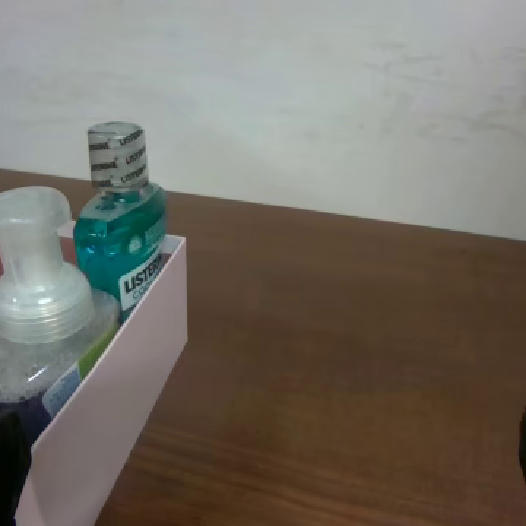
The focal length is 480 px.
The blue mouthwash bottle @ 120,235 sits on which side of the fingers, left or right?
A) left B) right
A) left
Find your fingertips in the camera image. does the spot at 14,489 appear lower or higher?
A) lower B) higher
A) lower
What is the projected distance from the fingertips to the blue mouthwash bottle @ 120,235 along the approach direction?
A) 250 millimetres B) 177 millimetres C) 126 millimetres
B) 177 millimetres
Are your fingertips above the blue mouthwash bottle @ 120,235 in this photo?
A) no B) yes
A) no
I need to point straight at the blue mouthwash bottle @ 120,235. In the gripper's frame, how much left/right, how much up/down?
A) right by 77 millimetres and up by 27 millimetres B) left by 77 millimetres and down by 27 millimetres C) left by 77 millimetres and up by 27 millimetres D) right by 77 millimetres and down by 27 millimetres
B) left by 77 millimetres and down by 27 millimetres
